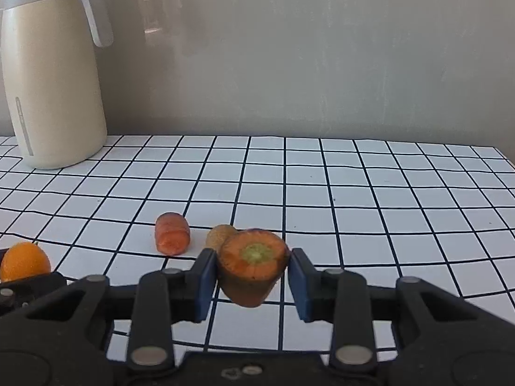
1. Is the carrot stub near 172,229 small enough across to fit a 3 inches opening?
yes
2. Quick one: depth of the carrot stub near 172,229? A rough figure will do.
approximately 11 inches
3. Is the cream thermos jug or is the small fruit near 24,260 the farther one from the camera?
the cream thermos jug
